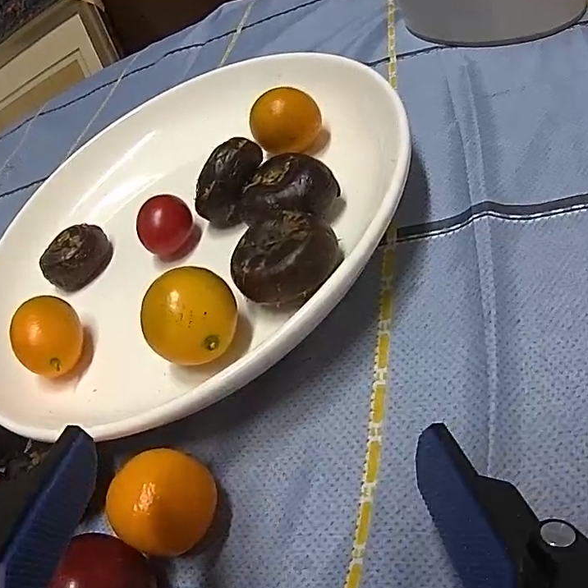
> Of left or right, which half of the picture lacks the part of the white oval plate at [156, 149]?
right
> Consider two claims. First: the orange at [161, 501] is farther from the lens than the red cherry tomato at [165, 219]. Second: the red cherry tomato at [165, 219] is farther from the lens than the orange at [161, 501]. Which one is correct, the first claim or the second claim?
the second claim
